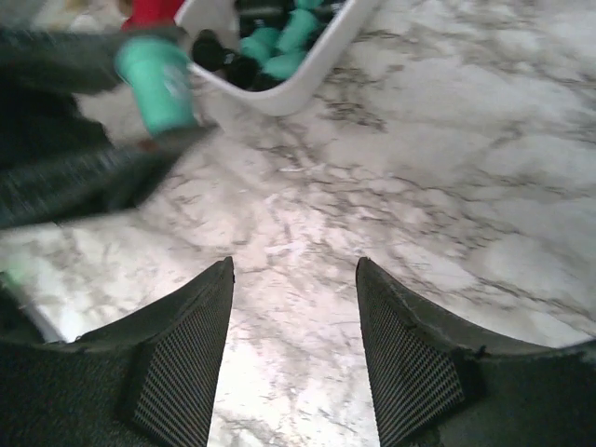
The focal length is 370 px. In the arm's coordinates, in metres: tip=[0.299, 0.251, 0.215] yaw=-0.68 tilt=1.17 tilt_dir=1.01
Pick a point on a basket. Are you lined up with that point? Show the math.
Basket: pixel (307, 78)
Spot straight below the gripper: (354, 302)
Error right in the image ≈ -0.027 m
Error up in the image ≈ 0.202 m
Image right, in the arm's axes = (cos(yaw), sin(yaw)) = (cos(-0.68), sin(-0.68)) = (0.778, -0.629)
Image up, in the arm's axes = (-sin(yaw), cos(yaw)) = (0.629, 0.778)
Move = error right × image right + error up × image up = -0.027 × (0.778, -0.629) + 0.202 × (0.629, 0.778) = (0.106, 0.174) m
Goal = tip + move = (0.299, 0.251) + (0.106, 0.174) = (0.405, 0.425) m
Distance to move = √(0.106² + 0.174²) = 0.204 m
Lined up (within 0.02 m)? 0.204 ≥ 0.02, so no
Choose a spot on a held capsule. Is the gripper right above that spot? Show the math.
Held capsule: pixel (154, 70)
Spot straight below the gripper: (354, 302)
Error right in the image ≈ -0.064 m
Error up in the image ≈ 0.099 m
Image right, in the arm's axes = (cos(yaw), sin(yaw)) = (cos(-0.68), sin(-0.68)) = (0.778, -0.629)
Image up, in the arm's axes = (-sin(yaw), cos(yaw)) = (0.629, 0.778)
Move = error right × image right + error up × image up = -0.064 × (0.778, -0.629) + 0.099 × (0.629, 0.778) = (0.012, 0.117) m
Goal = tip + move = (0.299, 0.251) + (0.012, 0.117) = (0.311, 0.368) m
Distance to move = √(0.012² + 0.117²) = 0.118 m
Lined up (within 0.02 m)? 0.118 ≥ 0.02, so no
